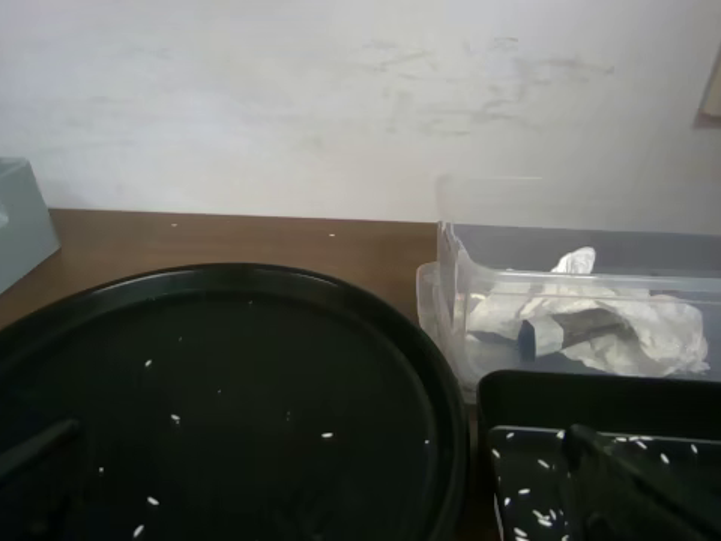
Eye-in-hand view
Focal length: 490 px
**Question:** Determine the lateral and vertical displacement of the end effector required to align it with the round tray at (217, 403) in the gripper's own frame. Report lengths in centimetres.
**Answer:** left 7.4 centimetres, then down 15.4 centimetres

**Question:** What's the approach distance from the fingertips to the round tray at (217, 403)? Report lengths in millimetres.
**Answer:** 197 millimetres

